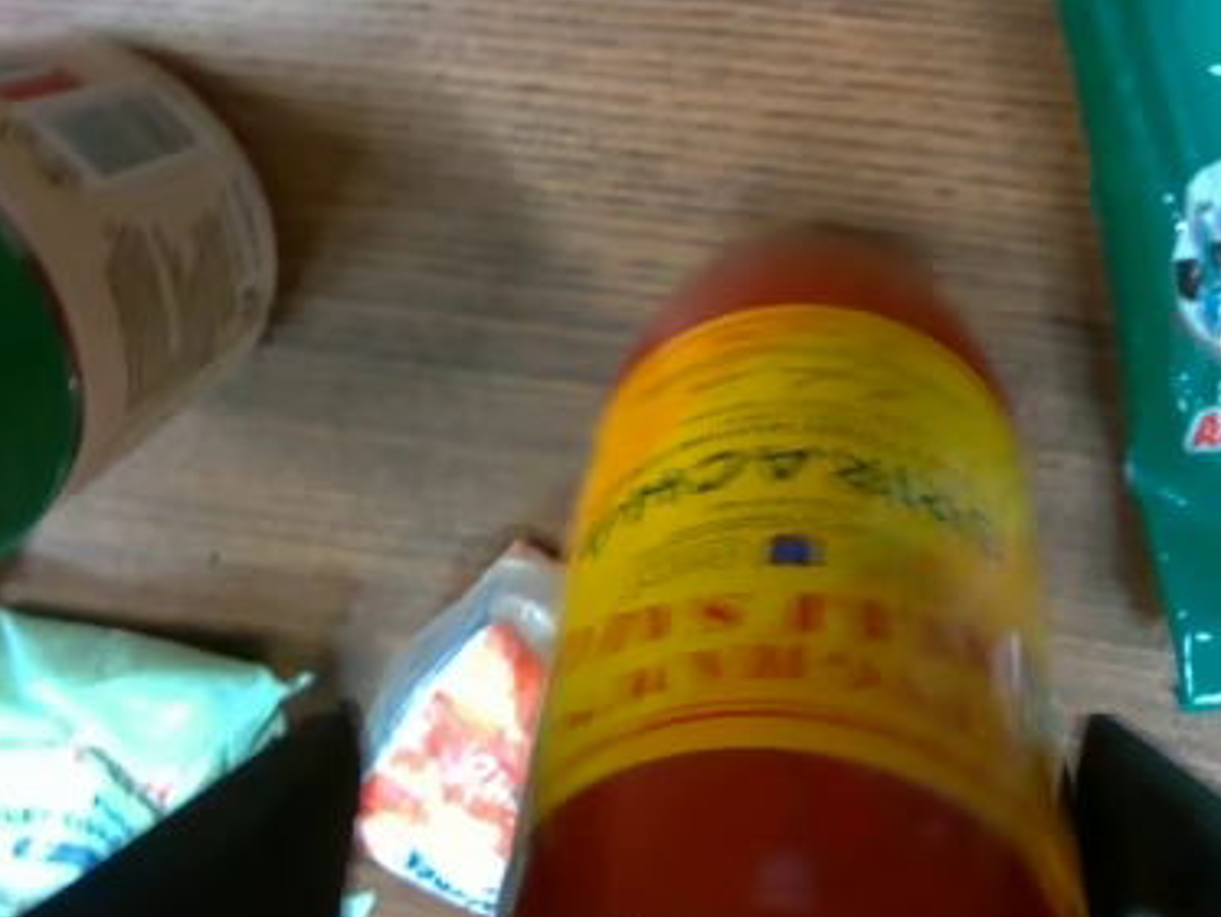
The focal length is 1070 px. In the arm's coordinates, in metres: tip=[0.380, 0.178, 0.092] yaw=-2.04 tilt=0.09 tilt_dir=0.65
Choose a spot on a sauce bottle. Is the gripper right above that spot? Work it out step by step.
Sauce bottle: pixel (793, 813)
Where the gripper would land: (760, 348)
Error right in the image ≈ 0.008 m
Error up in the image ≈ 0.009 m (as if seen from straight overhead; perspective puts the point's pixel below the landing spot)
Image right, in the arm's axes = (cos(yaw), sin(yaw)) = (cos(-2.04), sin(-2.04)) = (-0.452, -0.892)
Image up, in the arm's axes = (-sin(yaw), cos(yaw)) = (0.892, -0.452)
Move = error right × image right + error up × image up = 0.008 × (-0.452, -0.892) + 0.009 × (0.892, -0.452) = (0.004, -0.011) m
Target = tip + move = (0.380, 0.178) + (0.004, -0.011) = (0.384, 0.167) m
Distance to move = √(0.004² + (-0.011)²) = 0.012 m
Lined up (within 0.02 m)? 0.012 < 0.02, so yes
